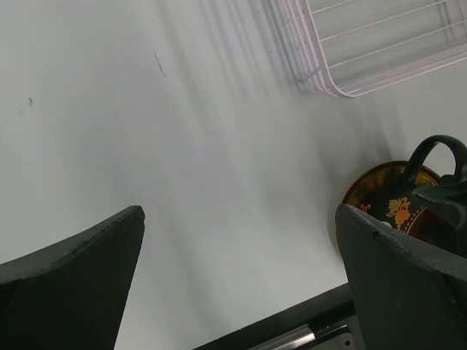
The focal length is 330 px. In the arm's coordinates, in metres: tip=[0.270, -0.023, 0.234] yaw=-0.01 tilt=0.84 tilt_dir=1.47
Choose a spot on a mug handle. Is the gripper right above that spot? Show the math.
Mug handle: pixel (462, 155)
Spot straight below the gripper: (222, 180)
Gap right in the image ~ 0.214 m
Gap up in the image ~ 0.026 m
Image right, in the arm's axes = (cos(yaw), sin(yaw)) = (cos(-0.01), sin(-0.01)) = (1.000, -0.010)
Image up, in the arm's axes = (-sin(yaw), cos(yaw)) = (0.010, 1.000)
Move = gap right * image right + gap up * image up = 0.214 * (1.000, -0.010) + 0.026 * (0.010, 1.000) = (0.214, 0.024) m
Target = tip + move = (0.270, -0.023) + (0.214, 0.024) = (0.484, 0.001) m
Length of the move = sqrt(0.214**2 + 0.024**2) = 0.215 m
Lined up (within 0.02 m)? 0.215 >= 0.02, so no
